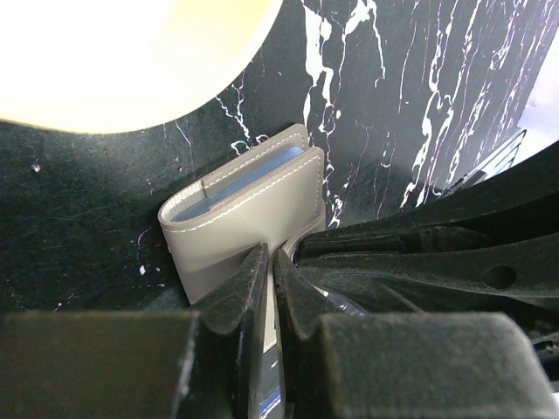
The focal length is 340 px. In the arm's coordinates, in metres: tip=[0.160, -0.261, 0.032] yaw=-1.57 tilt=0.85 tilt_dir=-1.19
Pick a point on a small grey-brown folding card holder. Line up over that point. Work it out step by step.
Small grey-brown folding card holder: at (260, 198)
Spot straight below the gripper: (240, 237)
Gap right in the picture ≈ -0.004 m
Gap up in the picture ≈ 0.031 m
Picture right, in the arm's axes = (cos(yaw), sin(yaw)) = (cos(-1.57), sin(-1.57)) = (0.001, -1.000)
Picture up, in the arm's axes = (-sin(yaw), cos(yaw)) = (1.000, 0.001)
Move = gap right * picture right + gap up * picture up = -0.004 * (0.001, -1.000) + 0.031 * (1.000, 0.001) = (0.031, 0.004) m
Goal = tip + move = (0.160, -0.261) + (0.031, 0.004) = (0.191, -0.257) m
Distance to move = sqrt(0.031^2 + 0.004^2) = 0.031 m
Lined up before moving (within 0.02 m)? 0.031 >= 0.02, so no
